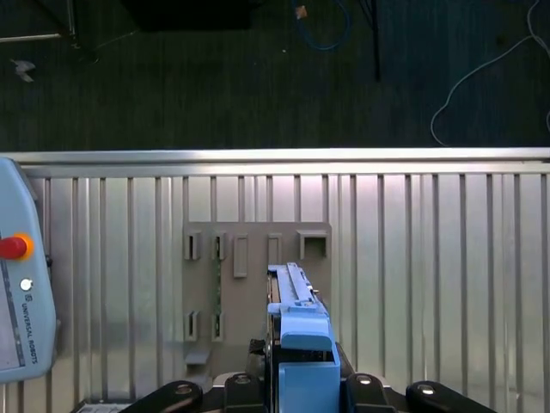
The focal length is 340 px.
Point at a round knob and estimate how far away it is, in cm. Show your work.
Position in the image: (14, 247)
Edges: (14, 237), (14, 259)
Size in the image = 259 − 237 = 22 px
Real size ≈ 2.9 cm
Distance from the camera = focal length × real size / size in the image = 340 × 2.9 / 22 = 44.8 cm
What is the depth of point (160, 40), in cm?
132.3
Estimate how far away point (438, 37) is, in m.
1.346
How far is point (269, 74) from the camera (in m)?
1.328
